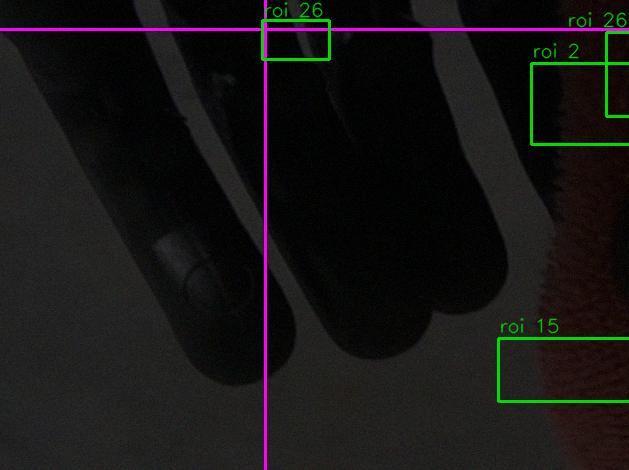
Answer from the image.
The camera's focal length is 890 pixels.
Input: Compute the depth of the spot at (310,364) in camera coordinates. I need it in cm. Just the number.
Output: 63.5
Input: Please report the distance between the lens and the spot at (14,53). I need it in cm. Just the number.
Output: 88.2
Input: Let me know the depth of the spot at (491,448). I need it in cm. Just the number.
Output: 55.4
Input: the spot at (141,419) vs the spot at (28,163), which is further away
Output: spot at (28,163)
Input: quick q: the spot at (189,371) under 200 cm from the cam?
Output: yes
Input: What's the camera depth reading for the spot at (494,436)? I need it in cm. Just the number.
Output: 55.6
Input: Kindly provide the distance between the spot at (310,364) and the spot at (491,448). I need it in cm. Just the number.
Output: 14.8
